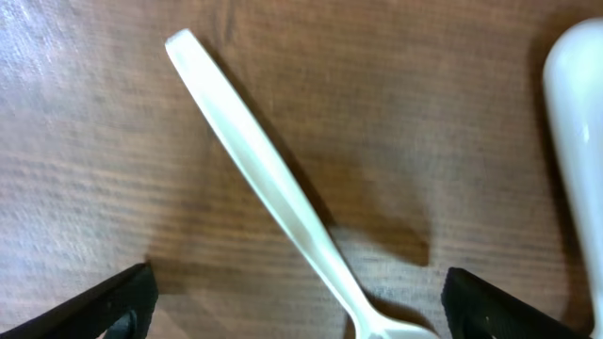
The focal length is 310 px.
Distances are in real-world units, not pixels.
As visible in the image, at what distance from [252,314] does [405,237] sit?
0.189 feet

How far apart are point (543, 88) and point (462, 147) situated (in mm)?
27

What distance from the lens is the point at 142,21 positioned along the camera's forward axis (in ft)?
0.247

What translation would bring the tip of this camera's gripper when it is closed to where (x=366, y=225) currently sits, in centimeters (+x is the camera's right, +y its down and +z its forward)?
(2.2, -1.7, 0.2)

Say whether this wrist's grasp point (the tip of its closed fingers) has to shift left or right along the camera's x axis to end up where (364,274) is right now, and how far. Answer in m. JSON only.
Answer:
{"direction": "right", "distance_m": 0.022}

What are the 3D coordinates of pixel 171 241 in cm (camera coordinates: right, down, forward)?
(-3.9, 2.2, 9.3)

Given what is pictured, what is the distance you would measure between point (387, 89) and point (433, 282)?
6.9 cm

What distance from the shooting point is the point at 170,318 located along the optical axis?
101mm

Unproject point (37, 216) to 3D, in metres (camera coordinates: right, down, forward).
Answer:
(-0.075, 0.014, 0.087)

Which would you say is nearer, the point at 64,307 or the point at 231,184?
the point at 64,307

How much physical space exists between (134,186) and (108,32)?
4.1 centimetres

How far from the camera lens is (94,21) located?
74 mm

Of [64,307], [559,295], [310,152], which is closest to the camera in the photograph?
[64,307]

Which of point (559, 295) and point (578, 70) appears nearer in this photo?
point (578, 70)

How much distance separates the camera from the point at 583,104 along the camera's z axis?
0.272 ft

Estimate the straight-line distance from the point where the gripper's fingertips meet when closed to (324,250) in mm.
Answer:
13

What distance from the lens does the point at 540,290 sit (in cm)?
11.1

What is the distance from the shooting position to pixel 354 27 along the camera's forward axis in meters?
0.080

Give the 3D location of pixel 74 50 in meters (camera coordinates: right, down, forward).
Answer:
(-0.056, -0.030, 0.076)

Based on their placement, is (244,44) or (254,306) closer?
(244,44)

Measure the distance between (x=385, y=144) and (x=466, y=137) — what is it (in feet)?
0.082

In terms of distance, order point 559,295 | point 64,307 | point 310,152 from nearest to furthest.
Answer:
point 64,307 → point 310,152 → point 559,295

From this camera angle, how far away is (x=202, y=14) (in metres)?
0.076

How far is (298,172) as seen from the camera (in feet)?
0.295

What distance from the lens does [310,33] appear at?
79 millimetres

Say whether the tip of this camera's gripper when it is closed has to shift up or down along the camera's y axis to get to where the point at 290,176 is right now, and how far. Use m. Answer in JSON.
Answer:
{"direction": "up", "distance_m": 0.033}

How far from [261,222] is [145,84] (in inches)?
1.98
